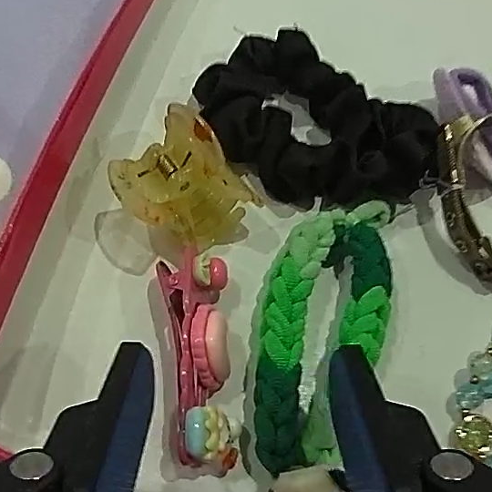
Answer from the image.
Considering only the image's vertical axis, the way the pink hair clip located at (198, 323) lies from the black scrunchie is down.
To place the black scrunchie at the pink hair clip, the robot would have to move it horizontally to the left in the image.
